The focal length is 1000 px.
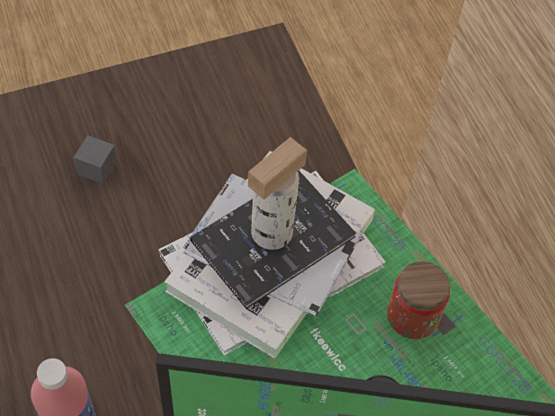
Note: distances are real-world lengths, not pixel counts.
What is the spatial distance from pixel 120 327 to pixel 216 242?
0.165 metres

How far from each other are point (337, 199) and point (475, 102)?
54.8 cm

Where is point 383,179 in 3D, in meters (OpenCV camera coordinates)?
(0.252, -0.068, 2.376)

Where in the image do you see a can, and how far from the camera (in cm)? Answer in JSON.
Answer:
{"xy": [275, 216], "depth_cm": 120.0}

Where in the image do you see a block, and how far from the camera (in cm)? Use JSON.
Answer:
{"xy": [276, 168], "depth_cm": 114.0}

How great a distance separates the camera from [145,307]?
4.265 ft

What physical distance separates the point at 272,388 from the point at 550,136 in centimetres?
98.3

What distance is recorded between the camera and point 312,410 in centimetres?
75.3

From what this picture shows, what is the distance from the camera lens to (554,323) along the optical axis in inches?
68.51

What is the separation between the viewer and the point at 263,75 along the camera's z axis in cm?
151.4

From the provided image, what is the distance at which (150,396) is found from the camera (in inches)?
48.67

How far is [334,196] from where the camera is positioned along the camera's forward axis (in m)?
1.352

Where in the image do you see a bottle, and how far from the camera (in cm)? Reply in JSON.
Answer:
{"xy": [64, 407], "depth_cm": 108.2}

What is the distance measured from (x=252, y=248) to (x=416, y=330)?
0.761 feet

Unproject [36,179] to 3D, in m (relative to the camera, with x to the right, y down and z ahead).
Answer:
(-0.335, -0.040, 1.397)

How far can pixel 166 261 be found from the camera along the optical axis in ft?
4.333

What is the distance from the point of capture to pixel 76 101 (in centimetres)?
147.2
